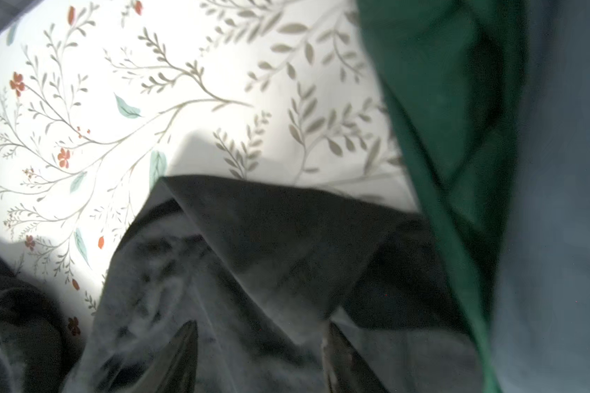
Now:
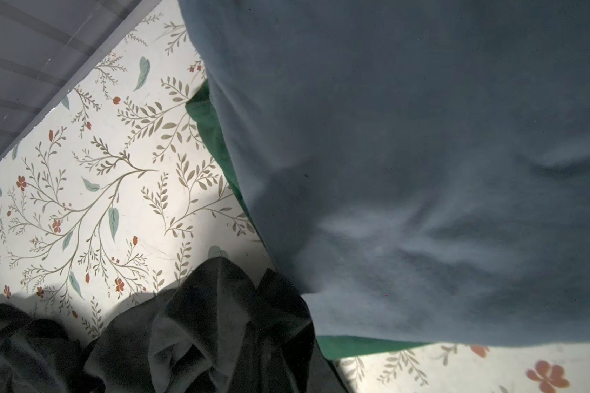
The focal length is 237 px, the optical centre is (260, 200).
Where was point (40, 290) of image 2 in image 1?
[30, 240]
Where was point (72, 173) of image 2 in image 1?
[98, 83]
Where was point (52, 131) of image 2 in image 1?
[74, 9]
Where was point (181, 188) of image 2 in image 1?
[290, 144]
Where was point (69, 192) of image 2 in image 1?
[90, 113]
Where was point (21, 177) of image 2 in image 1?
[17, 75]
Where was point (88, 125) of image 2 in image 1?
[137, 7]
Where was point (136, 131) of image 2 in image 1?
[224, 31]
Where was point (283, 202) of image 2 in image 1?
out of view
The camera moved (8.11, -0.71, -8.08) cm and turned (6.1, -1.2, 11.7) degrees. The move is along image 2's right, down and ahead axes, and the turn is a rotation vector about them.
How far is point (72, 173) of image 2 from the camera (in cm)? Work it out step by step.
In image 1: (98, 83)
Lens distortion: small, but non-square pixels can throw off triangulation
Depth by eye: about 25.1 cm
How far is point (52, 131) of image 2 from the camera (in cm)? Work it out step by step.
In image 1: (74, 9)
Lens distortion: small, but non-square pixels can throw off triangulation
Depth by eye: about 25.6 cm
